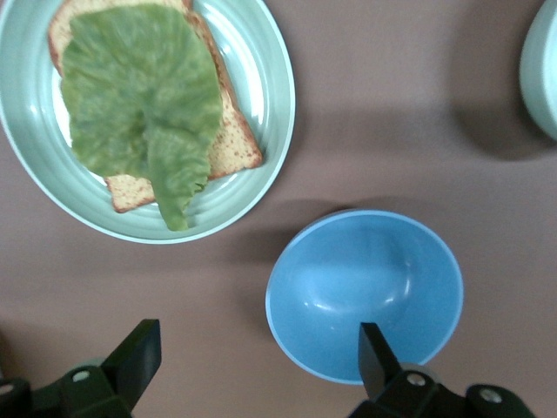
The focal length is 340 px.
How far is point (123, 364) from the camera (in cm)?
11.6
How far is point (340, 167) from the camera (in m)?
0.26
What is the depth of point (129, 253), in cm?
28.3
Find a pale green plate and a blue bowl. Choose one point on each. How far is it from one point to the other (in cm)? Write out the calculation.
Pale green plate: at (244, 30), depth ≈ 22.3 cm
Blue bowl: at (360, 266), depth ≈ 27.8 cm
Offset across the image ≈ 18.8 cm
Depth offset = 27.8 - 22.3 = 5.5 cm
Total distance = √(offset across the image² + depth offset²) = √(18.8² + 5.5²) = 19.6 cm
